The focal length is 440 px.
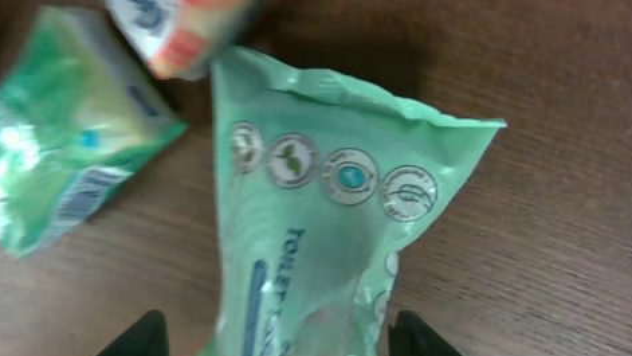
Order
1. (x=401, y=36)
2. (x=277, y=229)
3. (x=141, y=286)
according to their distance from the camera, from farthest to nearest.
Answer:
(x=141, y=286) > (x=401, y=36) > (x=277, y=229)

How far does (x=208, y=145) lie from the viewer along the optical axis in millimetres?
151

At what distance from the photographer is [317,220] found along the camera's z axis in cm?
10.8

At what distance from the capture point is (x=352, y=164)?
109 millimetres

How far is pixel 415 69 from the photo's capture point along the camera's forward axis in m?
0.137

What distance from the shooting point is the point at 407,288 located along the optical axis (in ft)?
0.505

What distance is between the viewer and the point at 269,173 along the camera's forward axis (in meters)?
0.111

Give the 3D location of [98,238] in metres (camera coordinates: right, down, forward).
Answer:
(-0.087, 0.024, 0.166)

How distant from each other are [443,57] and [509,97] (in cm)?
2.3

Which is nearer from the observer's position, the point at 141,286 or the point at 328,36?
the point at 328,36

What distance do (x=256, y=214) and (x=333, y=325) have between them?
0.111 feet

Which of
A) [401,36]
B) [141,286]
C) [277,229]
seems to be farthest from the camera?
[141,286]

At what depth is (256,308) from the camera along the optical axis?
0.111m

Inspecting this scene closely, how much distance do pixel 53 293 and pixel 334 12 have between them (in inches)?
6.31

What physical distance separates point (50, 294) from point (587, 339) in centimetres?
20.3

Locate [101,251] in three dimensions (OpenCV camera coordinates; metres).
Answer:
(-0.087, 0.030, 0.167)

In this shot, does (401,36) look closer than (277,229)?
No

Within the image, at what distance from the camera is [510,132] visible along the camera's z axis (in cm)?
13.8

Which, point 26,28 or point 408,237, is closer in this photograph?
point 408,237

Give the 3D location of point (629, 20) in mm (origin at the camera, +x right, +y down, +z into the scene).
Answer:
(86, -43, 127)

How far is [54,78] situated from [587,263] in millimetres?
170

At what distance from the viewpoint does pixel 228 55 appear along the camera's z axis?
127mm

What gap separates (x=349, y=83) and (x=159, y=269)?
0.105 metres
